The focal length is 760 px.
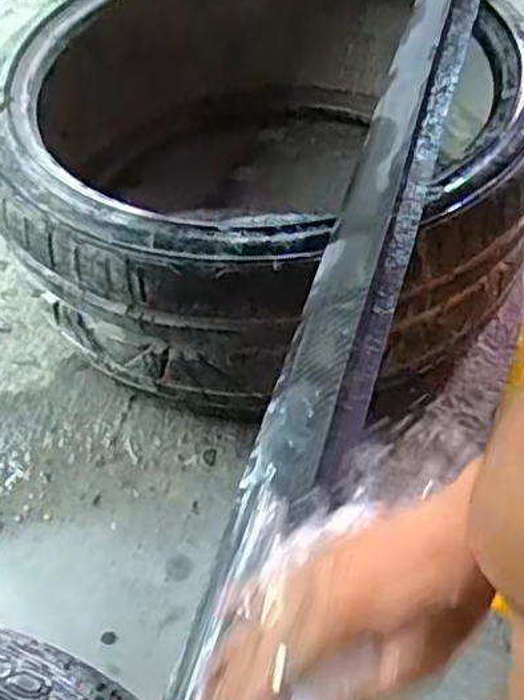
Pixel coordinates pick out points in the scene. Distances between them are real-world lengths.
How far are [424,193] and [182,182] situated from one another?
1.829 feet

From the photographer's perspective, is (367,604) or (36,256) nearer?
(367,604)

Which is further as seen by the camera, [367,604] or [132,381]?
[132,381]

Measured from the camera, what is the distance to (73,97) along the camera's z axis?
1.082m

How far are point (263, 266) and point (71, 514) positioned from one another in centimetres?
34.4

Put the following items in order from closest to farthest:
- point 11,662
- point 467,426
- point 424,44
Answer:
point 11,662 < point 424,44 < point 467,426

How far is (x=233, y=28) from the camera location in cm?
109.6

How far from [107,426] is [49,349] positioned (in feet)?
0.461

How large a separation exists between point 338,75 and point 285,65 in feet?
0.266

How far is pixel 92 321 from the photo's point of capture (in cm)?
77.1

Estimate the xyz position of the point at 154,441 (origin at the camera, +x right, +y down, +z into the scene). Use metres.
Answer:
(-0.119, 0.102, 0.843)

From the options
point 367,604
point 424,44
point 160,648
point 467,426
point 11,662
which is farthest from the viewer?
point 467,426

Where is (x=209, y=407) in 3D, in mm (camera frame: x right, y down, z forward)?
(-56, 63, 821)

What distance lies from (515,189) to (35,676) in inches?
22.51

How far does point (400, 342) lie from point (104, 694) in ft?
1.362

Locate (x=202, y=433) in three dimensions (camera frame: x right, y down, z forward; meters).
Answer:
(-0.066, 0.093, 0.846)

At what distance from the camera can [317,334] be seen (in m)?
0.547

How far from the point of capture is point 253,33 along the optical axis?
1099mm

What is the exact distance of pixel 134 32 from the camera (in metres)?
1.056

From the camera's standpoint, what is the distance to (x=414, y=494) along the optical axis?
1.815 ft

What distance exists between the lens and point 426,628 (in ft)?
1.106

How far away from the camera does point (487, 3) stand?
34.89 inches

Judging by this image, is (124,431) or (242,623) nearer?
(242,623)
